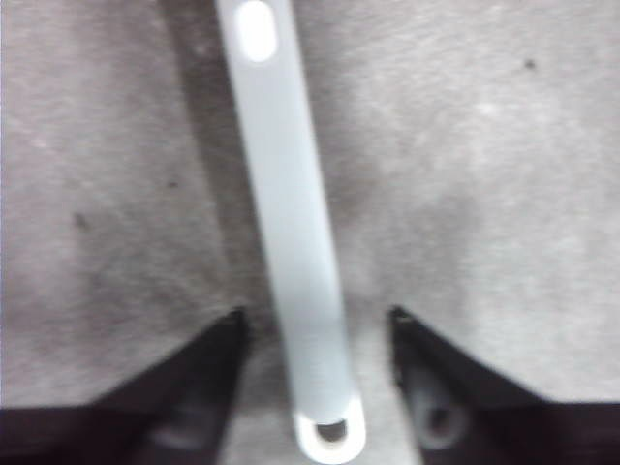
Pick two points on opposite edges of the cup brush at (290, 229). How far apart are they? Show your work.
Real size ≈ 1.9 cm
Edges: (261, 235), (329, 222)
Size in pixels = √((329 - 261)² + (235 - 222)²) = 69 px
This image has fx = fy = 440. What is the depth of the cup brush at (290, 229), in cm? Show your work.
Distance from the camera = focal length × real size / size in pixels = 440 × 1.9 / 69 = 12.1 cm
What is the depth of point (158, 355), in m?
0.13
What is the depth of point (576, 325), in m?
0.14
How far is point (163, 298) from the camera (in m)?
0.13
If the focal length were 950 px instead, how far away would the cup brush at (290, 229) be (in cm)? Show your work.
Distance from the camera = focal length × real size / size in pixels = 950 × 1.9 / 69 = 26.2 cm
